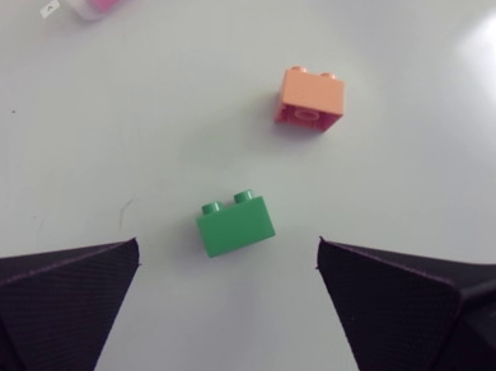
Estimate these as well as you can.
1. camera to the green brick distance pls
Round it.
Approx. 12 cm
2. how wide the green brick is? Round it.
Approx. 2 cm
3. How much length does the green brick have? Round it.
Approx. 3 cm
